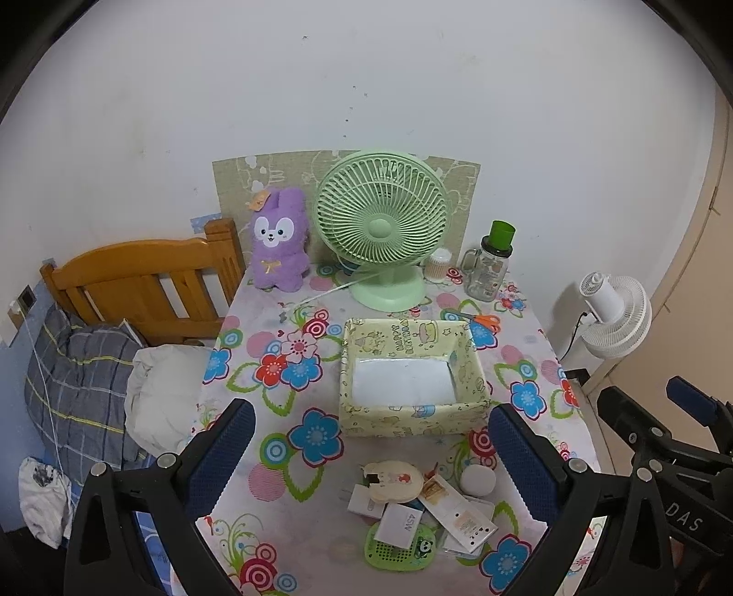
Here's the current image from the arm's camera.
The distance of the green cup at pixel [501, 235] from the yellow cartoon-print box at pixel [412, 420] is about 0.410 m.
The green desk fan at pixel [383, 229] is farther from the camera than the long white box at pixel [458, 507] by 0.128 m.
The distance from the camera to the white round puck at pixel [478, 479] is 0.337 m.
Relative to the camera, the cotton-swab jar at pixel [439, 265] sits at a depth of 0.634 m.
When the purple plush rabbit at pixel [278, 241] and the spot at pixel [578, 358] are compared by distance to the camera, the closer is the purple plush rabbit at pixel [278, 241].
Looking at the green cup at pixel [501, 235] and the spot at pixel [242, 489], the one further back is the green cup at pixel [501, 235].
